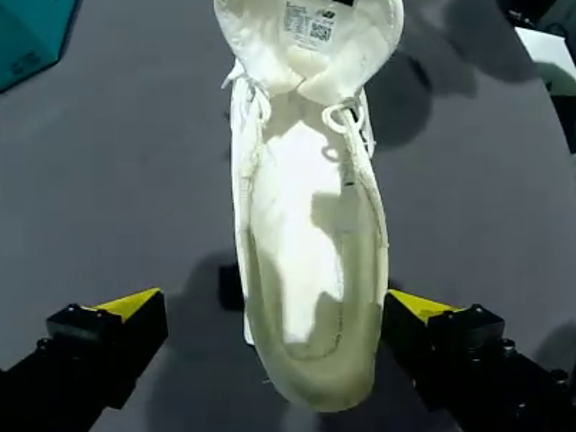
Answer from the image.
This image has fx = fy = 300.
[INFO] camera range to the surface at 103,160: 24 cm
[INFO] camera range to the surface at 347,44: 11 cm
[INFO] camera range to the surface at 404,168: 24 cm
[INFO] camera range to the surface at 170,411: 22 cm
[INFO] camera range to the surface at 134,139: 24 cm
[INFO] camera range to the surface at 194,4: 26 cm
